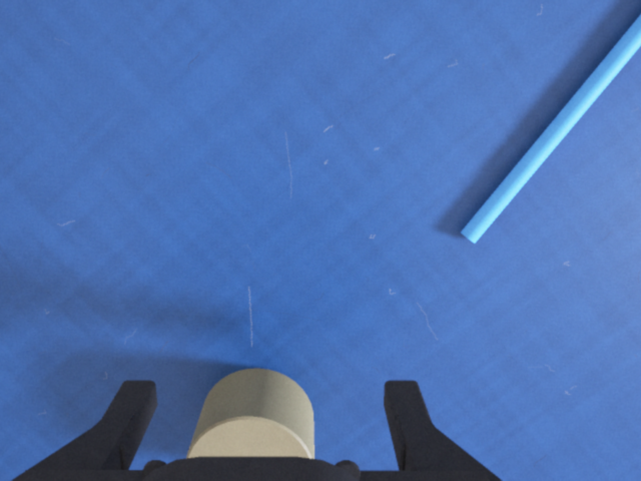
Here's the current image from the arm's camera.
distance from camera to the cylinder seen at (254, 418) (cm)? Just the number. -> 15.0
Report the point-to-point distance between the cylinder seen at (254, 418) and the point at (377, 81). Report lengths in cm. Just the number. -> 10.0
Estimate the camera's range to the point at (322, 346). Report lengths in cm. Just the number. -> 17.6
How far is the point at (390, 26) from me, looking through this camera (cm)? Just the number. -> 15.1
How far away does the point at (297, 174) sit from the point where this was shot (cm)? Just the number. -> 16.1
